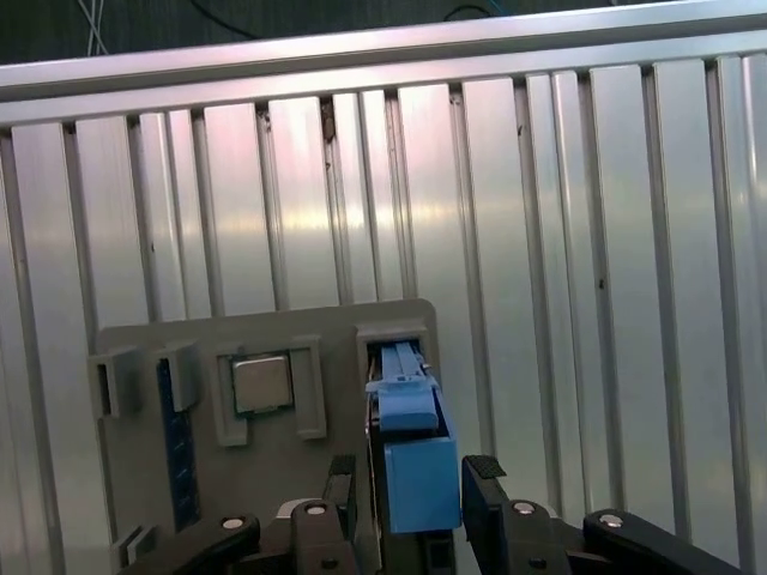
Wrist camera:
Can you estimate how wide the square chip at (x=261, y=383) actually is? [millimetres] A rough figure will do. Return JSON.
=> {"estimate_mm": 32}
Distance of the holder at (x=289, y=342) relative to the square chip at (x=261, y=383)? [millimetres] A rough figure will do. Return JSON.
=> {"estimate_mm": 29}
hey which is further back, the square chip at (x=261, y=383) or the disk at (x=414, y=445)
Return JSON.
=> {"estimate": "square chip"}
